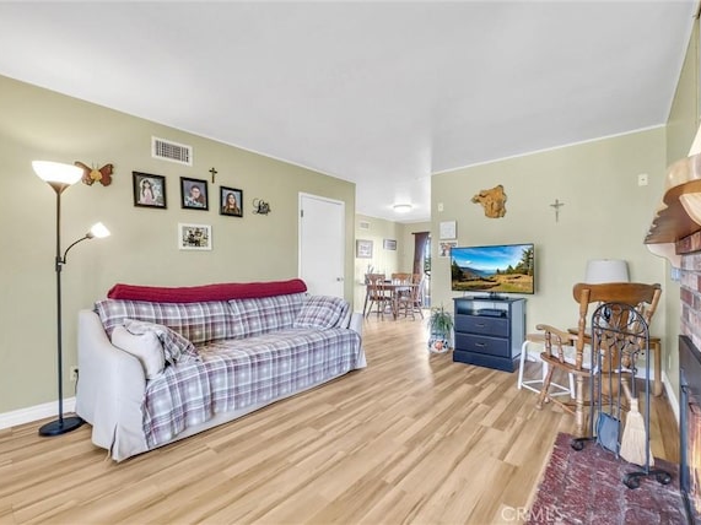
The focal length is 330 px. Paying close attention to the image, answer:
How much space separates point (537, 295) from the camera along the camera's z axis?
360 centimetres

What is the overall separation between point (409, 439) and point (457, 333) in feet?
5.92

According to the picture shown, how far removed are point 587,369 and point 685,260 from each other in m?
1.11

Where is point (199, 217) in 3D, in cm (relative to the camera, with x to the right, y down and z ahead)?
(-146, -44, 335)

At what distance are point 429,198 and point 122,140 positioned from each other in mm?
4538

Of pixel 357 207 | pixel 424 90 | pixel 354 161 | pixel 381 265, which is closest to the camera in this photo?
pixel 424 90

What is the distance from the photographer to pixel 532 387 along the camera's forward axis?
9.32ft

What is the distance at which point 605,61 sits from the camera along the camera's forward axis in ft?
6.52

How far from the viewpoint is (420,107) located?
2648mm

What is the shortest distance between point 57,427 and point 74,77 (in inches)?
92.7

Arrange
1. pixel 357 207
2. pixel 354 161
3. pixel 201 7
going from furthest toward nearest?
pixel 357 207 → pixel 354 161 → pixel 201 7

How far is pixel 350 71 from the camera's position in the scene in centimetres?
219

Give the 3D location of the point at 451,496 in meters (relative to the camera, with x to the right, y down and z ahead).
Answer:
(0.48, 1.09, 1.54)

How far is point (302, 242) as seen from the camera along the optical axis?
14.1ft

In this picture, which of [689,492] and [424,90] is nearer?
[689,492]

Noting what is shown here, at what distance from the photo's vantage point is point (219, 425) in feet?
7.57

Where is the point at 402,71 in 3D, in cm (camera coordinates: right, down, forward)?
(34, -125, 218)

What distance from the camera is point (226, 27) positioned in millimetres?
1839

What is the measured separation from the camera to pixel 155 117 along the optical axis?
9.75 ft

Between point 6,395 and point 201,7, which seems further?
point 6,395

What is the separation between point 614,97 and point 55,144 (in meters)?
4.16

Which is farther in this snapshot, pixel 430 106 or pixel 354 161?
pixel 354 161

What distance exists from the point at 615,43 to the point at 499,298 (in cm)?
234
